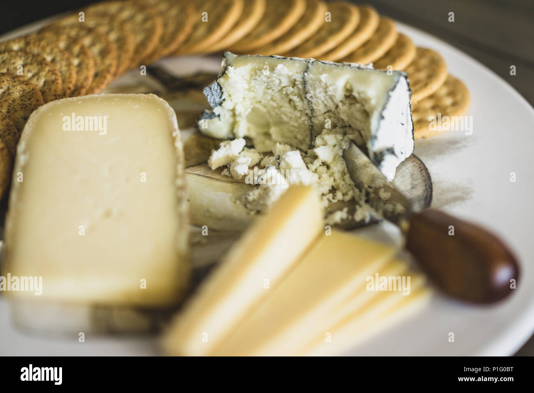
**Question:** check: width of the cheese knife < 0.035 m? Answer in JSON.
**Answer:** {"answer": true}

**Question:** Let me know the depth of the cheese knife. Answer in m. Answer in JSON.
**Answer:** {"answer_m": 0.239}

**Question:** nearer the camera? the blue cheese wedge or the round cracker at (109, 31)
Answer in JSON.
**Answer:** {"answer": "blue cheese wedge"}

